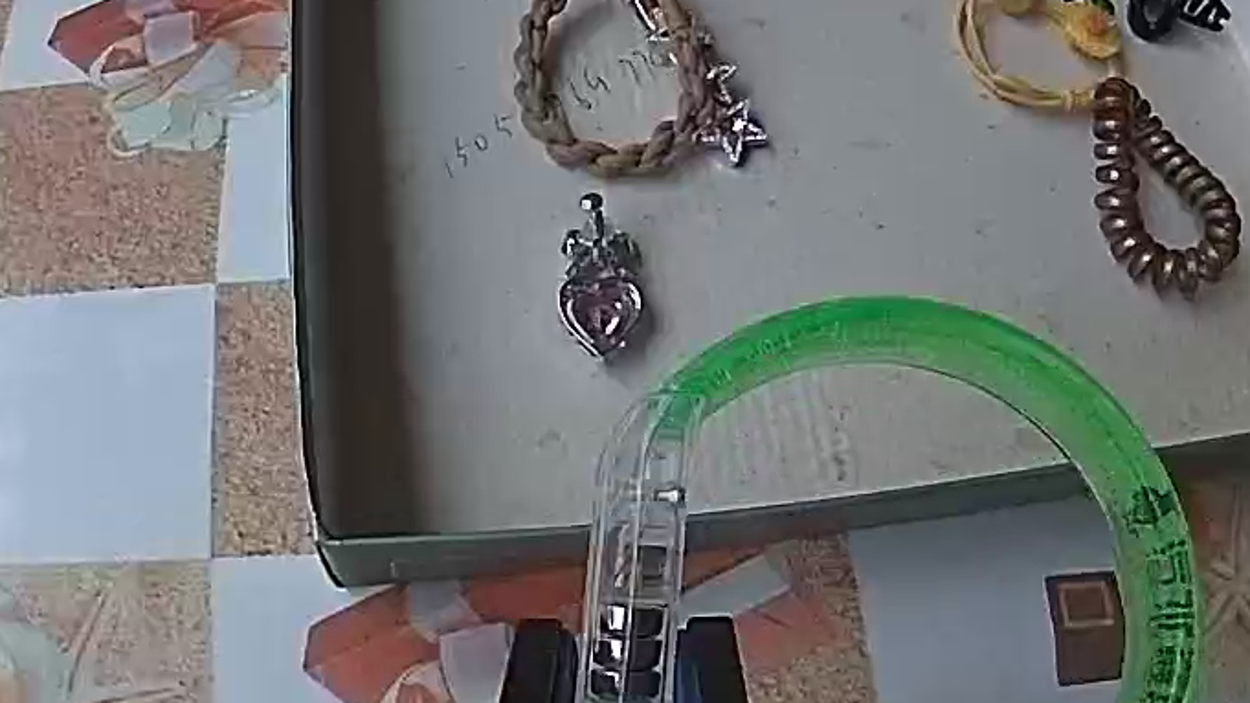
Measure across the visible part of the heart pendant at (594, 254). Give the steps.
Real span ≈ 3.6 cm
Endpoints: (584, 197), (614, 360)
Span in pixels = √((614 - 584)² + (360 - 197)²) = 166 px
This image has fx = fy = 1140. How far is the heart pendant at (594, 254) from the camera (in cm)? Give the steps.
Distance from the camera = focal length × real span / span in pixels = 1140 × 3.6 / 166 = 24.7 cm
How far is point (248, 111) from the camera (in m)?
0.261
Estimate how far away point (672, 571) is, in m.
0.119
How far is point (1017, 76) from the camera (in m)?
0.293
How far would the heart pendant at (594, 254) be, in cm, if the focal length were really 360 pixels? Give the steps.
Distance from the camera = focal length × real span / span in pixels = 360 × 3.6 / 166 = 7.8 cm
